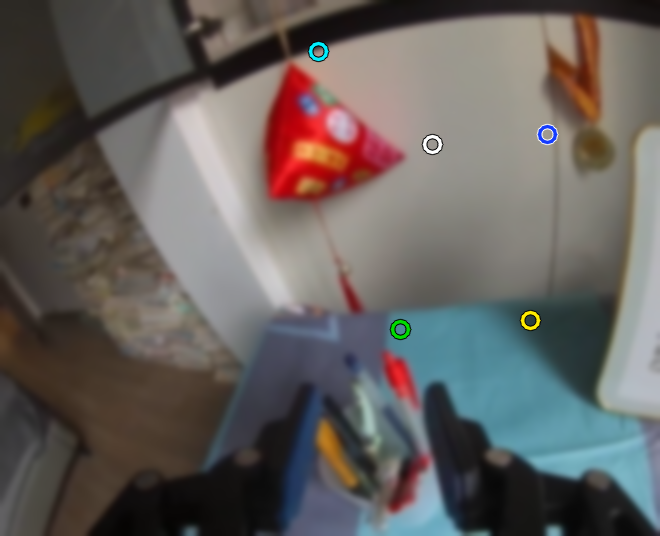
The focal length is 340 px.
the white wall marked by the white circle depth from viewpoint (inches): 18
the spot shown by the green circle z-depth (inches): 15
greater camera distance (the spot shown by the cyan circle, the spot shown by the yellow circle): spot shown by the cyan circle
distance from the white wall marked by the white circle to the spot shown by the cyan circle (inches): 9
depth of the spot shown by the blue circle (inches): 15
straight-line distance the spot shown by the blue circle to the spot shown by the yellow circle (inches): 11
